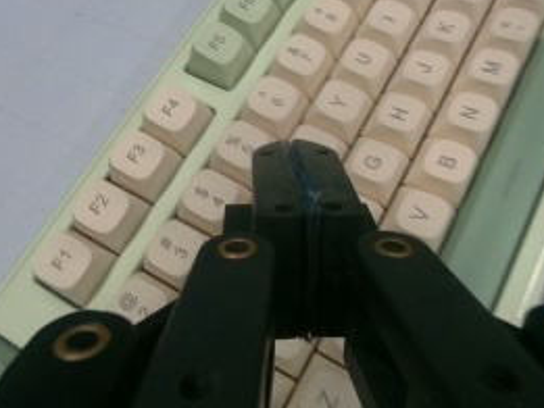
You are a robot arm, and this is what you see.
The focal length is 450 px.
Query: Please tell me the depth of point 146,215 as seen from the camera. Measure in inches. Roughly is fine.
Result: ~6 in
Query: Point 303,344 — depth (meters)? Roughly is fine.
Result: ~0.12 m
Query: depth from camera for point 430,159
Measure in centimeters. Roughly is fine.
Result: ~13 cm
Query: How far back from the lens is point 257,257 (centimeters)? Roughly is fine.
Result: ~8 cm
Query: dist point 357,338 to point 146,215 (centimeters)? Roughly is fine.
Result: ~8 cm
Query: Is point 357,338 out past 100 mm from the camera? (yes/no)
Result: no
